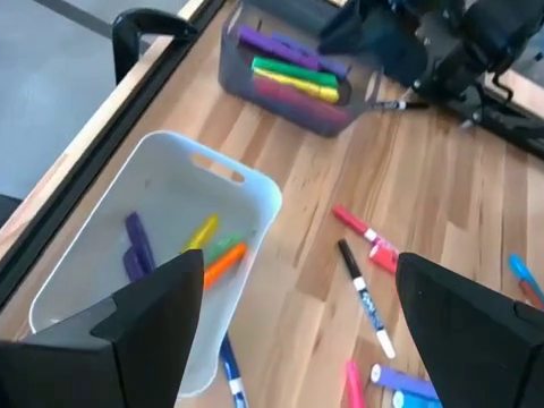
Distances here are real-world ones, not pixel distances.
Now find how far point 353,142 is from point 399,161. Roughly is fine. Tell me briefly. Point 399,161 and point 353,142 are 72 millimetres apart.
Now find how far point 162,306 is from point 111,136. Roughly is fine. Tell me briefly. Point 111,136 and point 162,306 are 359 millimetres apart.
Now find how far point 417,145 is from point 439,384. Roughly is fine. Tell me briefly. Point 439,384 and point 417,145 are 499 millimetres apart.
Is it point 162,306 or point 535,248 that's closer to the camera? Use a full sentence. Of the two, point 162,306 and point 535,248, the one nearest the camera is point 162,306.
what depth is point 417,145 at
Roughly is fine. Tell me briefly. The camera sees point 417,145 at a depth of 535 millimetres.
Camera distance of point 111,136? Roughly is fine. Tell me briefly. Point 111,136 lies at roughly 388 millimetres from the camera.
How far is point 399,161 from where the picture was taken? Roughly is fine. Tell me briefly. By my estimate, point 399,161 is 511 millimetres from the camera.
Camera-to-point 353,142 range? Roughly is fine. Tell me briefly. By my estimate, point 353,142 is 502 millimetres from the camera.
